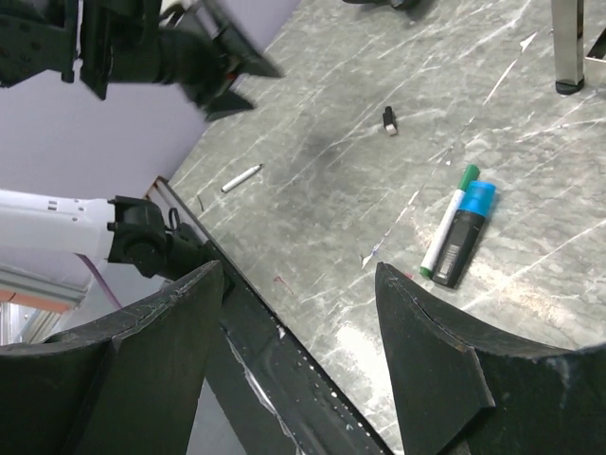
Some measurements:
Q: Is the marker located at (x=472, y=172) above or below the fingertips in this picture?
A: above
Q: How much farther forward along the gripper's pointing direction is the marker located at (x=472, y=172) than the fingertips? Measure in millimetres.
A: 199
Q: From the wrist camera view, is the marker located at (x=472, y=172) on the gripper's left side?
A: no
